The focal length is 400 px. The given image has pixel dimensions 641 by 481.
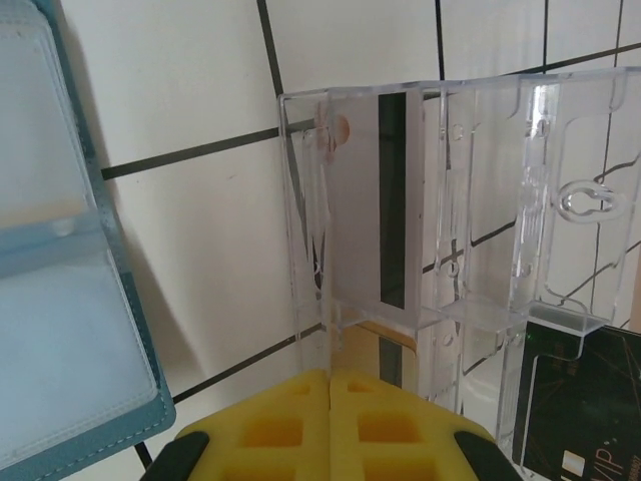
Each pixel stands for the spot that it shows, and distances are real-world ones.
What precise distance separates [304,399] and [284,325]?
0.121 metres

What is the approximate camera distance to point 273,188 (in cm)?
17.5

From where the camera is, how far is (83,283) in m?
0.129

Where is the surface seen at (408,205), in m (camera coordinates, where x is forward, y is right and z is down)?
(0.153, 0.034, -0.015)

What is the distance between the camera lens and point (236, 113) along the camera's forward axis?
6.24 inches

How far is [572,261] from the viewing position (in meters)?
0.348

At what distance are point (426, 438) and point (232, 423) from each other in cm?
3.2

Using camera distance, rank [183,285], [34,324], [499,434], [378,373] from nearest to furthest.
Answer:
[34,324] < [183,285] < [378,373] < [499,434]

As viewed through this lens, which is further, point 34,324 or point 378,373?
point 378,373

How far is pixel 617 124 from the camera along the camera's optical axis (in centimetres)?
33.4

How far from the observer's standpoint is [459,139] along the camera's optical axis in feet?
0.758

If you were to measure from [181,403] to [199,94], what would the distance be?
0.131 metres

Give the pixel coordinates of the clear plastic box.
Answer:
(431, 220)

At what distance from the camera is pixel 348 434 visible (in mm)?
64

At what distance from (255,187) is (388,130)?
60 millimetres

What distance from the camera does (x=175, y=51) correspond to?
0.464ft

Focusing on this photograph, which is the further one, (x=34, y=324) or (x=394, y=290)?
(x=394, y=290)

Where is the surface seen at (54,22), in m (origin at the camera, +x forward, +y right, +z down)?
(0.119, -0.080, -0.067)
